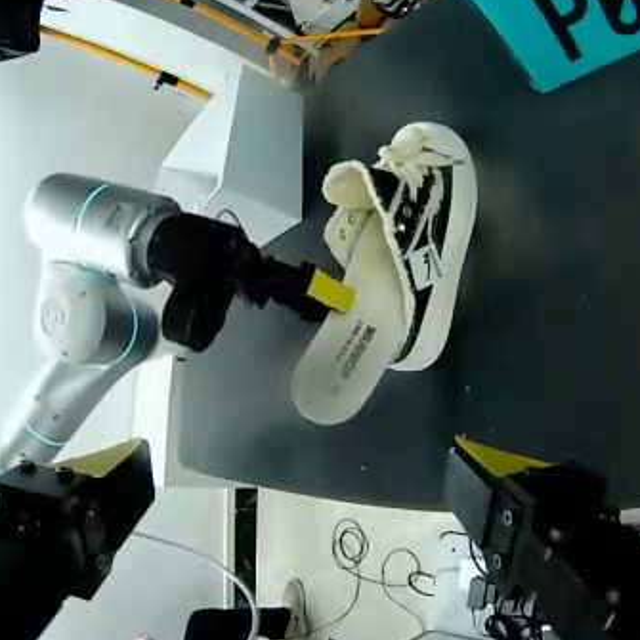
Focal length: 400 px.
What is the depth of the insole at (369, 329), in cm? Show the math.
Real span ≈ 6.1 cm
Edges: (335, 313), (400, 344)
Span in pixels = sqrt((400 - 335)^2 + (344 - 313)^2) = 72 px
Distance from the camera = focal length * real span / span in pixels = 400 * 6.1 / 72 = 33.9 cm
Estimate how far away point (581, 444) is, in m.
0.236
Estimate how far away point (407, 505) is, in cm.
34.5
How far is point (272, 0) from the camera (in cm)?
211.4
